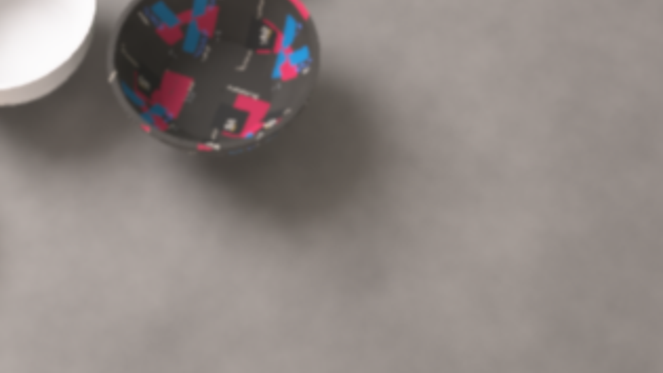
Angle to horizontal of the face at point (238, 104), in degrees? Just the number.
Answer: 0
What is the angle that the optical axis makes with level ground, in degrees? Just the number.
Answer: 66
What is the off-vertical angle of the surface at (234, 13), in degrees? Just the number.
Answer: 35
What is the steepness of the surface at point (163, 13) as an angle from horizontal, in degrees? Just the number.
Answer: 62
